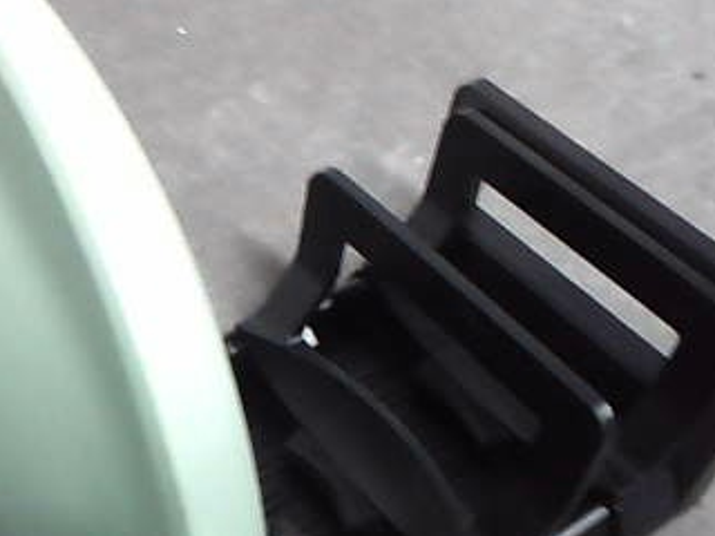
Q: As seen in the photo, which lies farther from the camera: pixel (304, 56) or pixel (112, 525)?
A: pixel (304, 56)
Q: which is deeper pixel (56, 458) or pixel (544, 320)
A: pixel (544, 320)
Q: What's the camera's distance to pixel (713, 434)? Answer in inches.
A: 10.9
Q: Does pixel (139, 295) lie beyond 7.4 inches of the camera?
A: no
